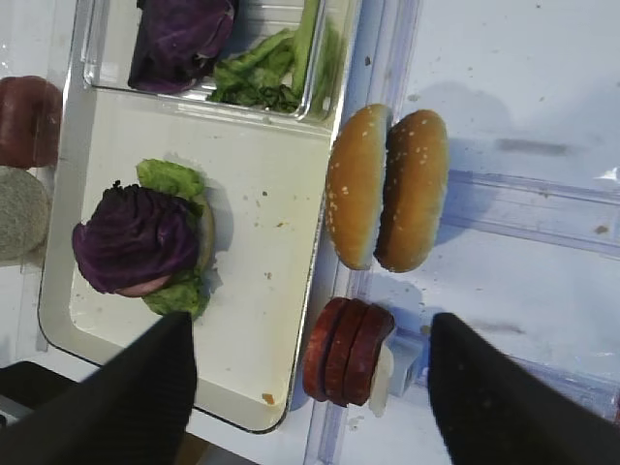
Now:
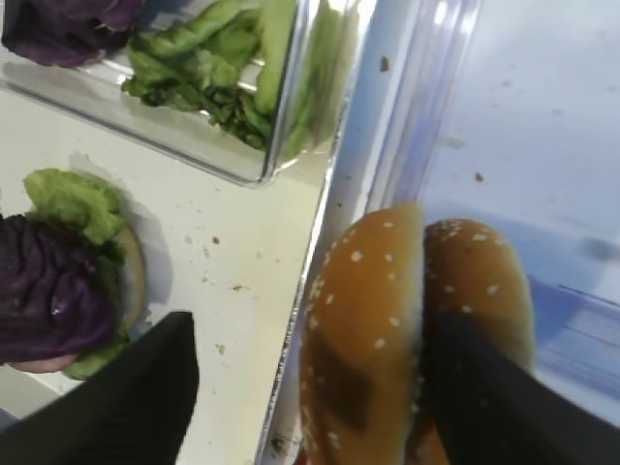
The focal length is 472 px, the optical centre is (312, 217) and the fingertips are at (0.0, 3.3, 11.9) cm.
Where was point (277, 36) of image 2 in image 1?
[303, 47]
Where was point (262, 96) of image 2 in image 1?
[295, 83]
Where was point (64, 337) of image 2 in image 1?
[162, 260]
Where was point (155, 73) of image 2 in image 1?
[231, 80]
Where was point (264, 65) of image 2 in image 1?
[296, 67]
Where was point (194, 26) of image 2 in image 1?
[254, 52]
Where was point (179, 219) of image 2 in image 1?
[239, 184]
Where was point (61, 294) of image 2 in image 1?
[164, 225]
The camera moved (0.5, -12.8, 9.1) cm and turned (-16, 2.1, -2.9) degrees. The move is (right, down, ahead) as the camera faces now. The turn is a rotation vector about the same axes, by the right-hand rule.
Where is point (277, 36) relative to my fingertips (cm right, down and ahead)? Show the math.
Same point in image 1: (303, 47)
Lens distortion: small
With the camera's turn undone = (303, 47) rotated by (16, -2.1, 2.9) degrees = (296, -125)
Shift in y = -125 - 36 = -161 px
Pixels from centre = -125 - 217 = -342 px
Depth = (focal length * move down - pixels from centre * move ahead) / shift = (472 * (-12.8) - (-342) * 9.1) / (-161) = (-6041.6 - (-3112.2)) / (-161) = -2929.4 / (-161) = 18.2 cm
Right of the camera = (x - centre x) * depth / focal length = (277 - 312) * 18.2 / 472 = -1.3 cm
Down from the camera = (y - centre y) * depth / focal length = (36 - 217) * 18.2 / 472 = -7.0 cm
Offset = (right, down, depth) - fingertips = (-1.3, -7.0, 18.2) - (0.0, 3.3, 11.9) = (-1.3, -10.3, 6.3) cm
Between the fingers? no
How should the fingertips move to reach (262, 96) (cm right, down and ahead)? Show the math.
Same point in image 1: (295, 83)
Lens distortion: small
With the camera's turn undone = (295, 83) rotated by (16, -2.1, 2.9) degrees = (286, -78)
Shift in y = -78 - 96 = -174 px
Pixels from centre = -78 - 217 = -295 px
Depth = (focal length * move down - pixels from centre * move ahead) / shift = (472 * (-12.8) - (-295) * 9.1) / (-174) = (-6041.6 - (-2684.5)) / (-174) = -3357.1 / (-174) = 19.3 cm
Right of the camera = (x - centre x) * depth / focal length = (262 - 312) * 19.3 / 472 = -2.0 cm
Down from the camera = (y - centre y) * depth / focal length = (96 - 217) * 19.3 / 472 = -4.9 cm
Offset = (right, down, depth) - fingertips = (-2.0, -4.9, 19.3) - (0.0, 3.3, 11.9) = (-2.0, -8.2, 7.4) cm
Between the fingers? no
